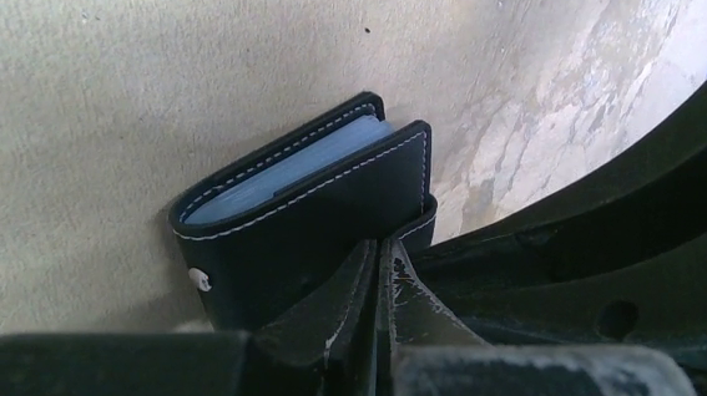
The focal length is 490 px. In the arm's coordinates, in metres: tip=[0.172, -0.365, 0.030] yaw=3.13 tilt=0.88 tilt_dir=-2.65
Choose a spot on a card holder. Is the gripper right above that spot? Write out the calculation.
Card holder: at (262, 244)
Going straight down, the gripper lands at: (378, 248)
Offset right in the picture: about -0.035 m
Offset up in the picture: about 0.018 m
Picture right, in the arm's axes = (cos(yaw), sin(yaw)) = (cos(3.13), sin(3.13)) = (-1.000, 0.012)
Picture up, in the arm's axes = (-sin(yaw), cos(yaw)) = (-0.012, -1.000)
Move = offset right * picture right + offset up * picture up = -0.035 * (-1.000, 0.012) + 0.018 * (-0.012, -1.000) = (0.035, -0.018) m
New position = tip + move = (0.172, -0.365) + (0.035, -0.018) = (0.207, -0.383) m
Distance to move = sqrt(0.035^2 + (-0.018)^2) = 0.039 m
Lined up (within 0.02 m)? 0.039 >= 0.02, so no
